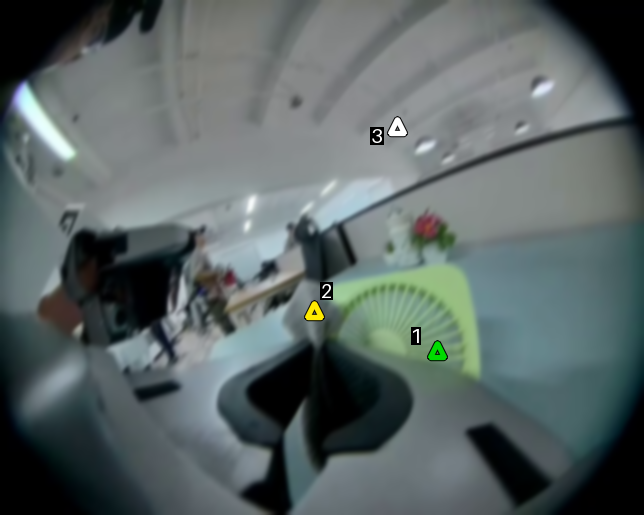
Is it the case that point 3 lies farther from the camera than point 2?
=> Yes
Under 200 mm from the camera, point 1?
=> Yes
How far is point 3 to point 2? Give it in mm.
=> 4999
